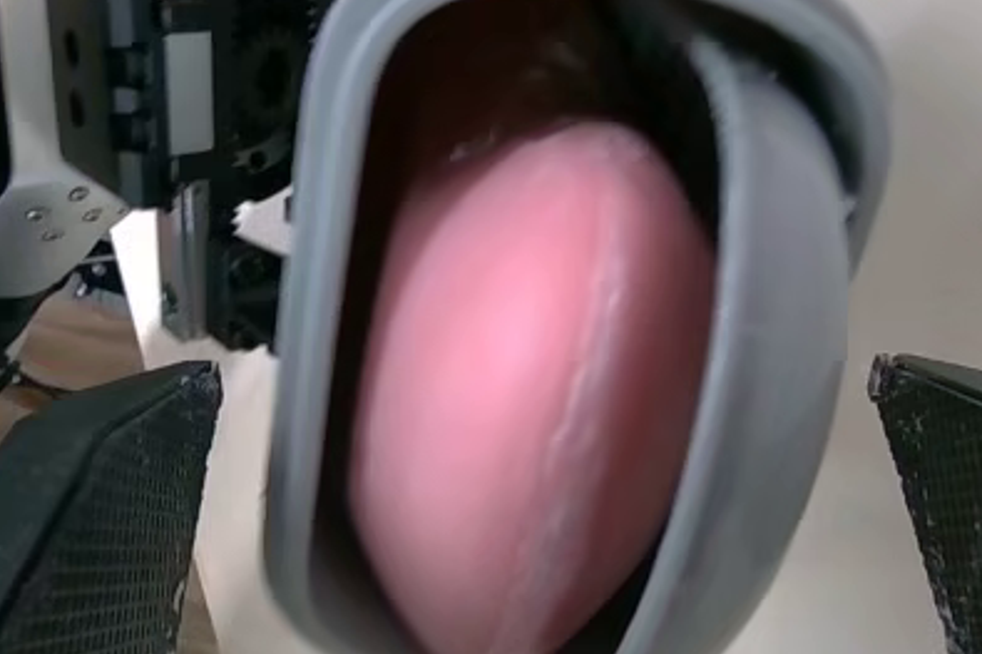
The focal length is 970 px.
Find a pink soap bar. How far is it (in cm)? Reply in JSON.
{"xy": [545, 294], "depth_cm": 6.5}
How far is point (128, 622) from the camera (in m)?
0.07
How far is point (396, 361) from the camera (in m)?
0.08
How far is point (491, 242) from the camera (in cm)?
7.1
